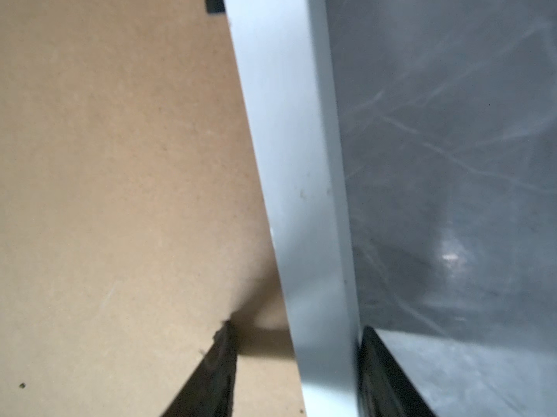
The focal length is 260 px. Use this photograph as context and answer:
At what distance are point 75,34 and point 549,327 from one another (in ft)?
0.55

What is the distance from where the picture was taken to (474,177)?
0.235ft

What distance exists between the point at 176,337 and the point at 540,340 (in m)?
0.13

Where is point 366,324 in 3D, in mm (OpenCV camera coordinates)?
(35, 42, 102)

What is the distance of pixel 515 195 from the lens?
0.07 meters

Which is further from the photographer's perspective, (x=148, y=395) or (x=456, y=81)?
(x=148, y=395)

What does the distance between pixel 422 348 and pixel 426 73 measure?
91 millimetres

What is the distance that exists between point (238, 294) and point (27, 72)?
3.79 inches

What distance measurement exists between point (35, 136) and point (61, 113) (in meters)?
0.02

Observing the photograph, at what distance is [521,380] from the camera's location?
0.293ft

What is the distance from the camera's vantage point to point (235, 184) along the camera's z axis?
83mm

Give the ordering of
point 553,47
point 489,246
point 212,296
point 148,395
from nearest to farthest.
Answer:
point 553,47
point 489,246
point 212,296
point 148,395

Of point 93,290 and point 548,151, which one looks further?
point 93,290

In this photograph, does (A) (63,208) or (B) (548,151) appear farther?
(A) (63,208)

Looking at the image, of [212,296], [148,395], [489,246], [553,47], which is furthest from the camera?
[148,395]

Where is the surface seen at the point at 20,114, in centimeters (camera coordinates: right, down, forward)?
(-8.7, -3.0, 9.3)

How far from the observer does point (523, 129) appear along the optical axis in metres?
0.06

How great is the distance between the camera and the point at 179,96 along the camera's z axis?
7.5 centimetres

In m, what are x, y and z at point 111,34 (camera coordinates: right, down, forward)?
(-0.046, -0.046, 0.073)

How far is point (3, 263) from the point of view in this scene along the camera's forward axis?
5.32 inches

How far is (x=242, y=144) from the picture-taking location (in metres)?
0.08

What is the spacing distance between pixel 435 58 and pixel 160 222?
9.7cm

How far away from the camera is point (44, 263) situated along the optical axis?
0.12 meters
